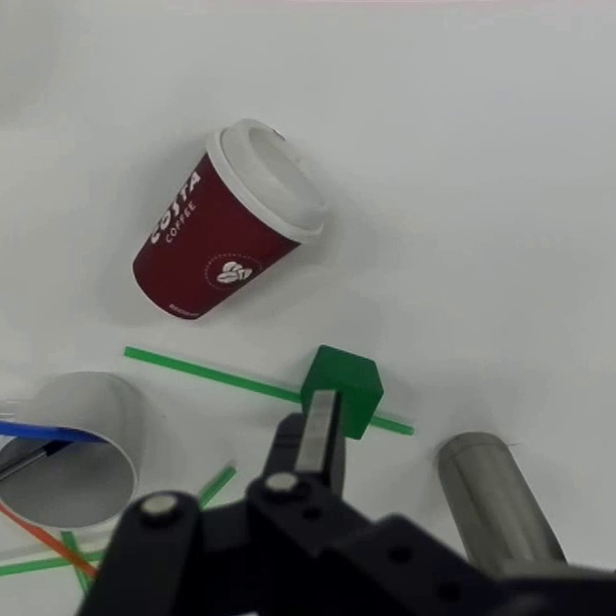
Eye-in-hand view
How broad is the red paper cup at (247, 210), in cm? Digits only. 7.2
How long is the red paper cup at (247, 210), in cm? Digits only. 13.1
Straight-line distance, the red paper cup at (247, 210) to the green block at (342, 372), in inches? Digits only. 6.6
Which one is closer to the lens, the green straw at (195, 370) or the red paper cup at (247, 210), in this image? red paper cup
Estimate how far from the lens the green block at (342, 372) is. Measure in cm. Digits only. 51.5
